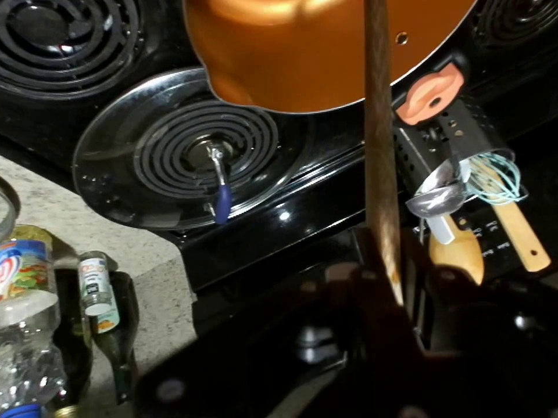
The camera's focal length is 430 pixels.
[request] Need depth of the surface at column 93, row 292 from the camera. I need it in meters.
[reply] 0.727
[request] Does the surface at column 180, row 233 sit beyond the 1.5 m mark from the camera? Return a boolean.
[reply] False
[request] What's the range from the camera to the surface at column 83, row 318, in meters?
[reply] 0.750
[request] what's the real distance the surface at column 180, row 233 to the surface at column 80, row 347
I need it in meters.
[reply] 0.258
